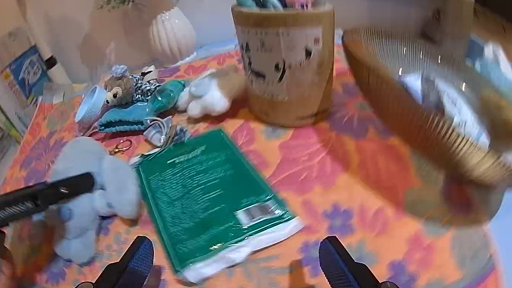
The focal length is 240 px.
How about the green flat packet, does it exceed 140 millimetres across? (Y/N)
N
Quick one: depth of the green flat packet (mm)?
That's 182 millimetres.
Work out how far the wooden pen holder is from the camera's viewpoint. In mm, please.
The camera is 179 millimetres from the wooden pen holder.
